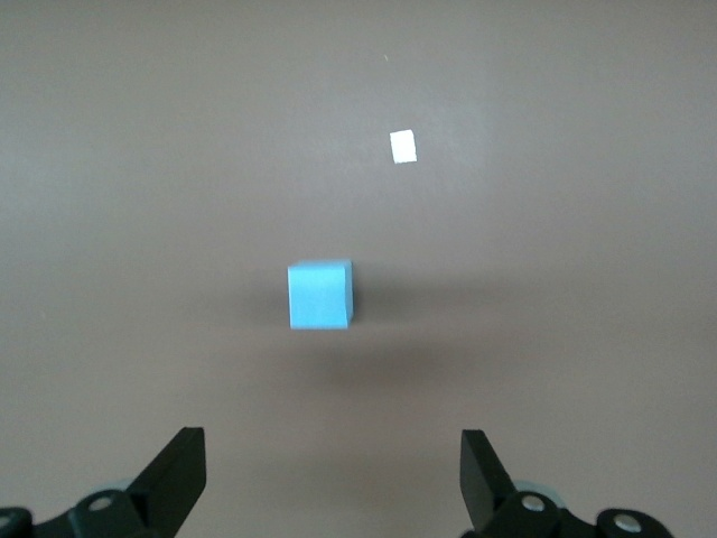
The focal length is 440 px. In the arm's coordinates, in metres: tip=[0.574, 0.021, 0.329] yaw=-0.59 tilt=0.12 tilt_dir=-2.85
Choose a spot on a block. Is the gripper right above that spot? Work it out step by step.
Block: at (322, 296)
Spot straight below the gripper: (375, 276)
Error right in the image: about -0.050 m
Error up in the image: about -0.008 m
Image right, in the arm's axes = (cos(yaw), sin(yaw)) = (cos(-0.59), sin(-0.59)) = (0.831, -0.556)
Image up, in the arm's axes = (-sin(yaw), cos(yaw)) = (0.556, 0.831)
Move = error right * image right + error up * image up = -0.050 * (0.831, -0.556) + (-0.008) * (0.556, 0.831) = (-0.046, 0.021) m
Goal = tip + move = (0.574, 0.021) + (-0.046, 0.021) = (0.528, 0.042) m
Length of the move = sqrt((-0.046)^2 + 0.021^2) = 0.051 m
Lined up (within 0.02 m)? 0.051 >= 0.02, so no
